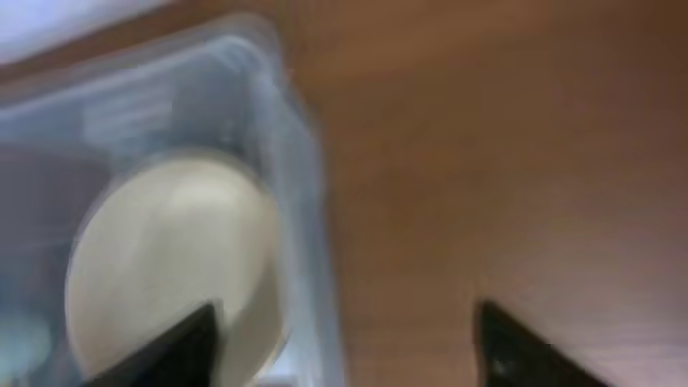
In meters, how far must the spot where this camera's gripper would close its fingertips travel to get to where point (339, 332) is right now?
0.24

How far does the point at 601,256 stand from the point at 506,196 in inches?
3.25

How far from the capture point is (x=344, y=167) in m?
0.33

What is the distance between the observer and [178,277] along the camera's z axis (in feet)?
1.11

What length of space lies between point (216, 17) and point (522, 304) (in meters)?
0.41

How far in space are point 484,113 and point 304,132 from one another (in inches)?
6.39

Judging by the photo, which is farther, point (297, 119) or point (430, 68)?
point (297, 119)

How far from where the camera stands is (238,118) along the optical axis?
1.039 feet

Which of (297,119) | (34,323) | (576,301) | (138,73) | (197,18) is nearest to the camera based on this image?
(138,73)

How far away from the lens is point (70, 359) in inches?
15.37

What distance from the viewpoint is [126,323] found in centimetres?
31.3

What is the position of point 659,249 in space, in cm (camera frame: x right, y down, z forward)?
(24.0, 4.3, 26.0)

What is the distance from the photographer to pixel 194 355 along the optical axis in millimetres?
79

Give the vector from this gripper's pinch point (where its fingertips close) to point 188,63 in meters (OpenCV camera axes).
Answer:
(-0.095, -0.115, 0.123)

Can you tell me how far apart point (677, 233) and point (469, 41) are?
8.65 inches

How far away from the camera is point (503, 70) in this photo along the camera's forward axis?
0.973 ft

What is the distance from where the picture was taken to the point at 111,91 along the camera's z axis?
0.798 feet

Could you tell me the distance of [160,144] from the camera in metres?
0.34

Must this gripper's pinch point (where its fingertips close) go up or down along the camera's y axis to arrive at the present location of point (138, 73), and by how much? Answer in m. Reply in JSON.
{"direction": "up", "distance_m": 0.112}

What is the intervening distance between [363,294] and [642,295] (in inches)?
8.43

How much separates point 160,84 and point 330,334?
246 mm

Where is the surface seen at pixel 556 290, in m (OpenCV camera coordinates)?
(0.171, 0.078, 0.275)

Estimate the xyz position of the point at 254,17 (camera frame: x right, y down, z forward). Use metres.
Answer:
(-0.090, -0.182, 0.361)

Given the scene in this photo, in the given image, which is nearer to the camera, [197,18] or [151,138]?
[151,138]

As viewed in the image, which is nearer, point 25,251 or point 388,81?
point 388,81

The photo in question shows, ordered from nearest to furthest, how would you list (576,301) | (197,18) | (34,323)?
1. (576,301)
2. (197,18)
3. (34,323)

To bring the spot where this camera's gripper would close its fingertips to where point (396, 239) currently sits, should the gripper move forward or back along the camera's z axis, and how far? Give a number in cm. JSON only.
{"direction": "forward", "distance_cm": 21.5}
